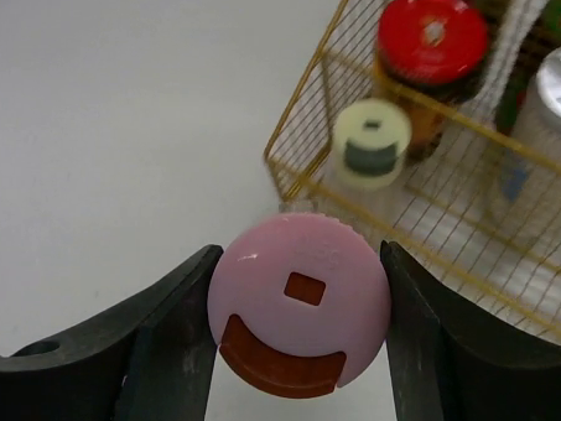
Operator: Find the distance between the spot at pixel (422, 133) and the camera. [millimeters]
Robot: 339 mm
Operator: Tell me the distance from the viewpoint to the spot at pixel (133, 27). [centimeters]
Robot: 55.9 cm
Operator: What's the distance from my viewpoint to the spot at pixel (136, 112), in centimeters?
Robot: 51.0 cm
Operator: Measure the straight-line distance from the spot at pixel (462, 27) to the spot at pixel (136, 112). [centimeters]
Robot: 34.4 cm
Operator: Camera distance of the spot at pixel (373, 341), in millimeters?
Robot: 120 mm
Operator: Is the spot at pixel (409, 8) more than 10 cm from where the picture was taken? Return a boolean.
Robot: true
